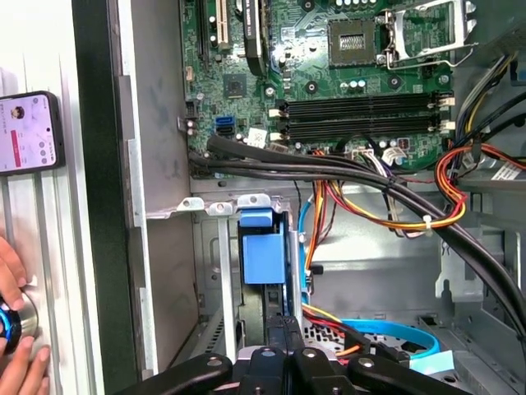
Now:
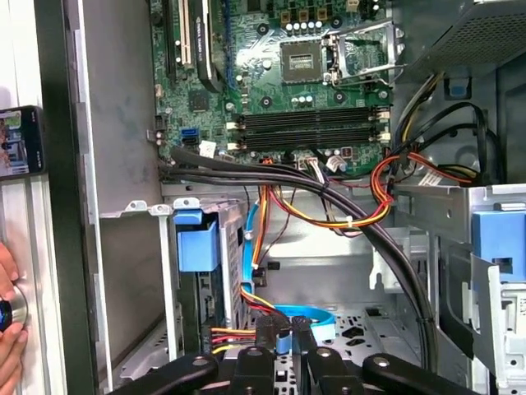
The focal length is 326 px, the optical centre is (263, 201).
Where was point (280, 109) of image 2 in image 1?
[327, 96]
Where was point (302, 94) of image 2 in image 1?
[352, 78]
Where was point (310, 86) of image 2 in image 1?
[361, 70]
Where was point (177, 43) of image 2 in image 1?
[211, 19]
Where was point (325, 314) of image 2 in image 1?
[411, 332]
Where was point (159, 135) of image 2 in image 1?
[190, 124]
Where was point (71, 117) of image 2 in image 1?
[114, 93]
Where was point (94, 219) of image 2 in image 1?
[140, 220]
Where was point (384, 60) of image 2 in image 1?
[445, 40]
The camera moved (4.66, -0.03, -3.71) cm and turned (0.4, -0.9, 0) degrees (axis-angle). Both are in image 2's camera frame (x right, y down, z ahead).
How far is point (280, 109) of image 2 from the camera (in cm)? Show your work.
Match in image 1: (327, 96)
Lens distortion: small
Without the rotation = (327, 96) rotated by (-0.4, 0.9, 0) degrees = (332, 98)
Shift in x = 332 − 280 = 52 px
Pixels from centre = 332 − 263 = 69 px
Depth = (focal length × move right − pixels from centre × move ahead) / shift = (326 × 4.66 − 69 × (-3.71)) / 52 = (1519.16 − (-255.99)) / 52 = 1775.15 / 52 = 34.1 cm
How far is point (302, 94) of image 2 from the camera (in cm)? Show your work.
Match in image 1: (352, 78)
Lens distortion: small
Without the rotation = (352, 78) rotated by (-0.4, 0.9, 0) degrees = (357, 80)
Shift in x = 357 − 302 = 55 px
Pixels from centre = 357 − 263 = 94 px
Depth = (focal length × move right − pixels from centre × move ahead) / shift = (326 × 4.66 − 94 × (-3.71)) / 55 = (1519.16 − (-348.74)) / 55 = 1867.9 / 55 = 34.0 cm
